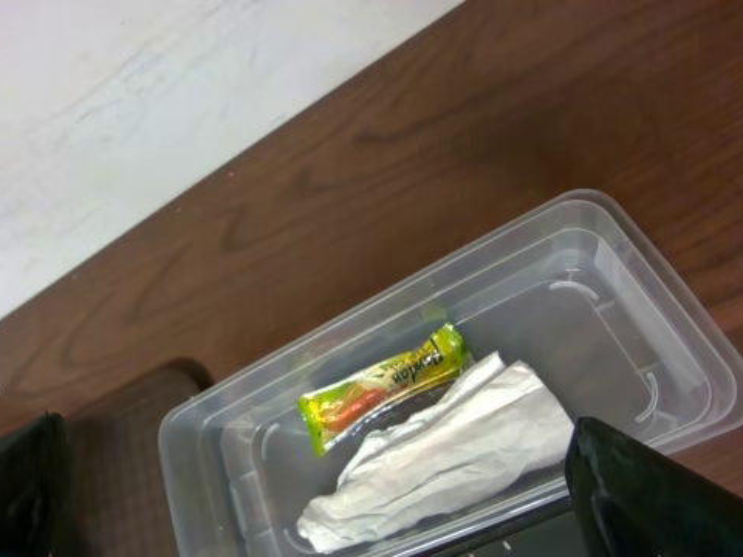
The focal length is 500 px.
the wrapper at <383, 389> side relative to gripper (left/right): right
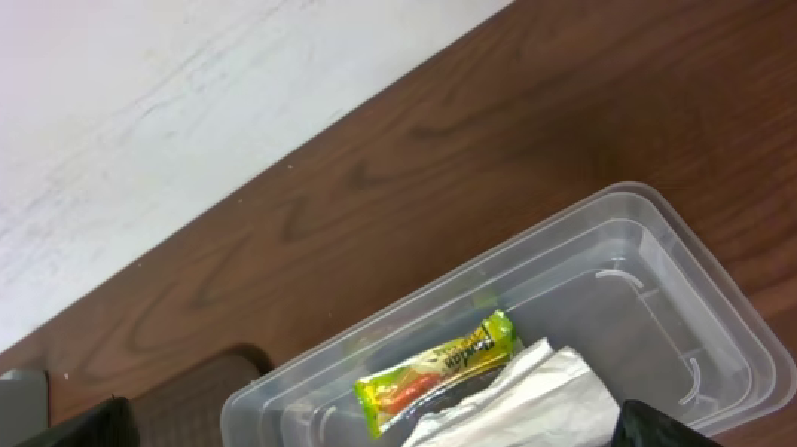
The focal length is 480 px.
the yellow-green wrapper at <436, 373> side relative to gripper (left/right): right
